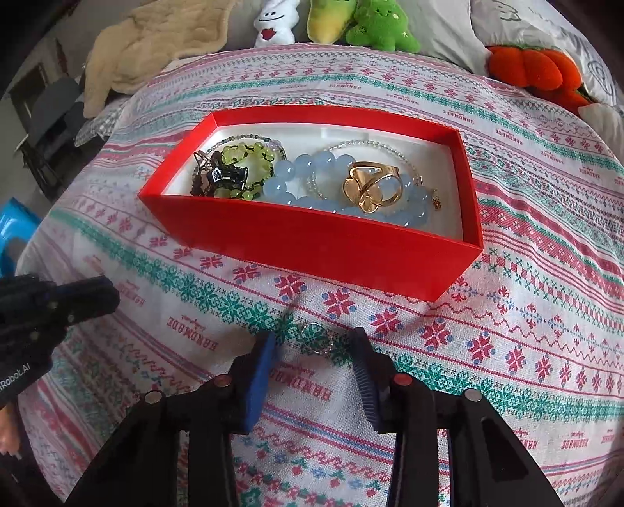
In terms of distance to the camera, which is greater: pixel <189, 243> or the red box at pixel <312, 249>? The farther one is pixel <189, 243>.
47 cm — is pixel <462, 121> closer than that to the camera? Yes
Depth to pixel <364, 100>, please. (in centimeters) About 21 cm from the camera.
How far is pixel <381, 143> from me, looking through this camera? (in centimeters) I'd say 13 cm.
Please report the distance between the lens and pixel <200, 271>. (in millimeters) Around 142 mm.
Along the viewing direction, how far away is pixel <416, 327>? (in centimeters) Roughly 11 cm from the viewpoint.
